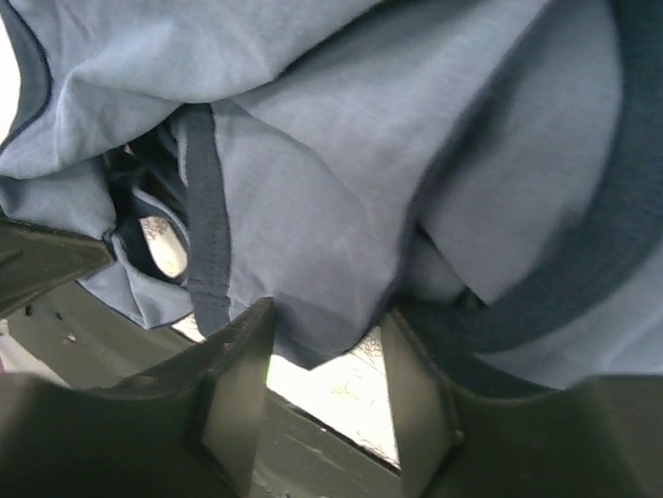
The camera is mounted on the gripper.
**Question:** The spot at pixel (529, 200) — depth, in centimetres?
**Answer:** From where the picture was taken, the spot at pixel (529, 200) is about 11.1 cm away.

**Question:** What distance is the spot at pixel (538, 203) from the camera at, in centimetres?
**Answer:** Along the camera's viewing axis, the spot at pixel (538, 203) is 11.0 cm out.

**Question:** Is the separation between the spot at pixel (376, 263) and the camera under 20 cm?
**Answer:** yep

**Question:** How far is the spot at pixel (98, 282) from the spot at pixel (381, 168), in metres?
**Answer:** The distance separating the spot at pixel (98, 282) and the spot at pixel (381, 168) is roughly 0.160 m.

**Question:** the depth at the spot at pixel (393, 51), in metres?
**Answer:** The z-distance from the camera to the spot at pixel (393, 51) is 0.105 m.

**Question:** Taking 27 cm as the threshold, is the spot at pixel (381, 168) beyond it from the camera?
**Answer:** nope

